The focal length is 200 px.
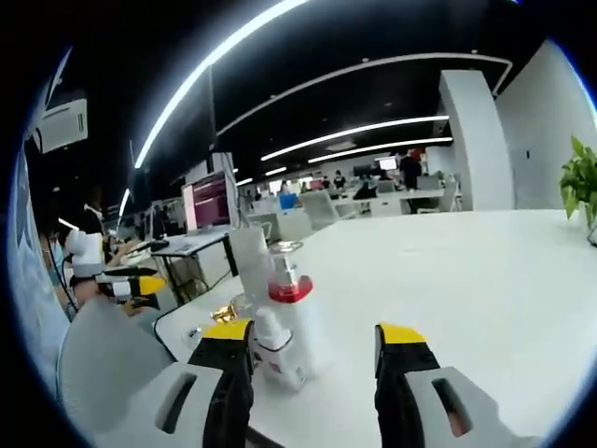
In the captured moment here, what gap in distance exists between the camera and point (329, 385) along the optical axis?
178mm

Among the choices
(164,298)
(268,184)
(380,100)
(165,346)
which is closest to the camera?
(165,346)

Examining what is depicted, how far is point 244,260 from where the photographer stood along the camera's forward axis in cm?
21.2

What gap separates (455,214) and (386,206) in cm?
154.4

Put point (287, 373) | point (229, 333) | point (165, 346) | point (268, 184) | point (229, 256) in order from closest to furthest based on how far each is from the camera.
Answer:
point (229, 333), point (287, 373), point (165, 346), point (229, 256), point (268, 184)

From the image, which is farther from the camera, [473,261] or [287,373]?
[473,261]

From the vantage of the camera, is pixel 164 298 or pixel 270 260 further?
pixel 164 298

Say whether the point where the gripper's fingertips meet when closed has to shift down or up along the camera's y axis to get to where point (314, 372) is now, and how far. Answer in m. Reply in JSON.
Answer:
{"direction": "down", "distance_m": 0.115}

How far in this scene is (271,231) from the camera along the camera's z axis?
3.433m

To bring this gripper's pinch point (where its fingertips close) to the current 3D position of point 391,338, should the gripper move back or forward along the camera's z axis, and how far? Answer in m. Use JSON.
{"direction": "back", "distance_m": 0.047}

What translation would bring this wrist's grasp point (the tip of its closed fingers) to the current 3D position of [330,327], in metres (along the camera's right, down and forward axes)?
(0.021, 0.097, 0.166)

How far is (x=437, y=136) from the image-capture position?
13.181ft

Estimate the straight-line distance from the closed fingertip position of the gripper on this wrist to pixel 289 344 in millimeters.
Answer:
71

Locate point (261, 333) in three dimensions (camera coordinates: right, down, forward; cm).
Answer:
(-4.5, 9.2, 16.0)

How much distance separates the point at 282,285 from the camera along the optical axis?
180 millimetres

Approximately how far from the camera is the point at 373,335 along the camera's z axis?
0.822ft

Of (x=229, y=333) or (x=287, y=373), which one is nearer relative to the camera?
(x=229, y=333)

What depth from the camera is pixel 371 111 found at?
384.7cm

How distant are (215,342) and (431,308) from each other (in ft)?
1.058

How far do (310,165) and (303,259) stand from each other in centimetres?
535.8

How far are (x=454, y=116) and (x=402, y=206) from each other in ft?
5.620

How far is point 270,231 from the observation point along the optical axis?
336.3 centimetres

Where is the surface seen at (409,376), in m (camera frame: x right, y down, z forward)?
(0.036, 0.052, 0.051)

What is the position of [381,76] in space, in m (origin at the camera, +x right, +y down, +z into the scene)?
(1.232, -2.765, 2.483)

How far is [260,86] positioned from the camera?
8.386ft

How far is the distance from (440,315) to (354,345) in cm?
14.9

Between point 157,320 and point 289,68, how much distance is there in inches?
129.61
